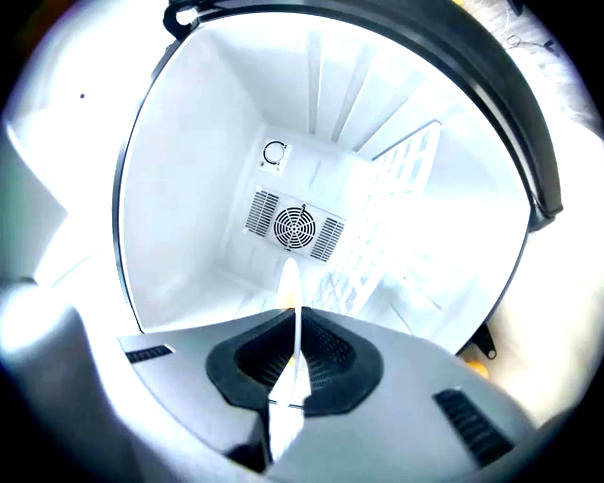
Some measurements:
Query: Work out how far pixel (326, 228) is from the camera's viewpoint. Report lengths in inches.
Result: approximately 11.0 inches
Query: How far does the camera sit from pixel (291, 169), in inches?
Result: approximately 10.1 inches
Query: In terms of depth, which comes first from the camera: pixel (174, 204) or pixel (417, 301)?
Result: pixel (174, 204)
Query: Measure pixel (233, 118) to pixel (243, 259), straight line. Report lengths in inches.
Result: approximately 10.7 inches
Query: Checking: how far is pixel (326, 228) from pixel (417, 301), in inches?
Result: approximately 8.7 inches
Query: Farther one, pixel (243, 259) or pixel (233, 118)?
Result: pixel (243, 259)
